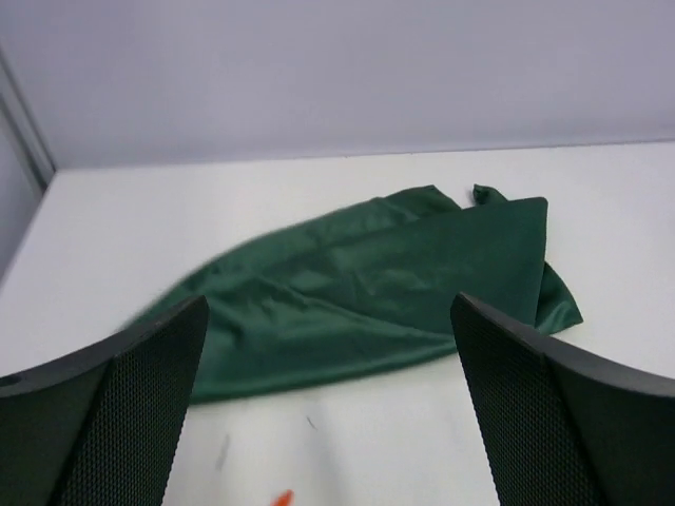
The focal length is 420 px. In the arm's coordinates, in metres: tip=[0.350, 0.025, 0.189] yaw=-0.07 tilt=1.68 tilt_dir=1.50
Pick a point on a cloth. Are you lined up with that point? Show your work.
Cloth: pixel (339, 295)
Spot straight below the gripper: (312, 480)
Offset right in the image ≈ 0.018 m
Offset up in the image ≈ 0.141 m
Image right, in the arm's axes = (cos(yaw), sin(yaw)) = (cos(-0.07), sin(-0.07)) = (0.998, -0.070)
Image up, in the arm's axes = (-sin(yaw), cos(yaw)) = (0.070, 0.998)
Move = offset right × image right + offset up × image up = 0.018 × (0.998, -0.070) + 0.141 × (0.070, 0.998) = (0.028, 0.139) m
New position = tip + move = (0.350, 0.025) + (0.028, 0.139) = (0.378, 0.164) m
Distance to move = √(0.028² + 0.139²) = 0.142 m
Lined up (within 0.02 m)? 0.142 ≥ 0.02, so no
